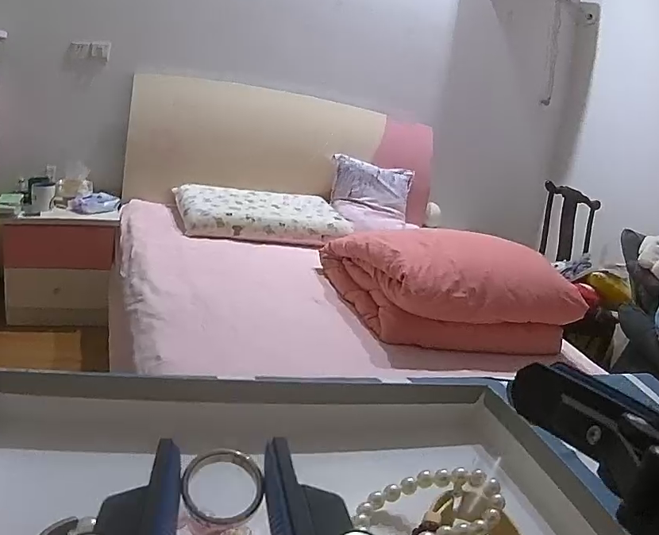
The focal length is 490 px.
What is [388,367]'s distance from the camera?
1.10 meters

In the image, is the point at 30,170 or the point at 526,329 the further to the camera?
the point at 30,170

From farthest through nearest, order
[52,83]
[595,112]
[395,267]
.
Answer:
[595,112] → [52,83] → [395,267]

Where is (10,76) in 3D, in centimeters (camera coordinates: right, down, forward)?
(-125.8, -86.0, 160.9)

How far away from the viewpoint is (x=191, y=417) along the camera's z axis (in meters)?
0.25

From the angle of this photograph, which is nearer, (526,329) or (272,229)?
(526,329)

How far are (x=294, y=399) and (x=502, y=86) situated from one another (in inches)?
111.46

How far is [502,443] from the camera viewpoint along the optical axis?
307 mm

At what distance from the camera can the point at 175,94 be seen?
6.223 ft

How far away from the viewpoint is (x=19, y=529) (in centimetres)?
15.6

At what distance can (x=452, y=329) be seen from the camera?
1244mm

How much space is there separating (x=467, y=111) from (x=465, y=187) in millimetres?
433

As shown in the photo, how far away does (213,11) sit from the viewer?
1898 mm

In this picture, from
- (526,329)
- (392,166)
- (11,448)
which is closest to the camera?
(11,448)

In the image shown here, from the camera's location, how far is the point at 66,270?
164.4 centimetres

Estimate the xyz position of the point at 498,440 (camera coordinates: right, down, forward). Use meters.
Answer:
(0.122, 0.114, 0.311)

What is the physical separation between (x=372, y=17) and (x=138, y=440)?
94.58 inches

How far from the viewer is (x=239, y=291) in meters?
1.31

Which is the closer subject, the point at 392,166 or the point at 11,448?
the point at 11,448

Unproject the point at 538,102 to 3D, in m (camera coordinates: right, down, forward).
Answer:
(1.362, -1.059, 2.785)

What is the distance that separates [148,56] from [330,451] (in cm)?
201.3

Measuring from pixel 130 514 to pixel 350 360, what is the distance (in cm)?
103.0

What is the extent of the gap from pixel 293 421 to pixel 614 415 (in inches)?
7.63
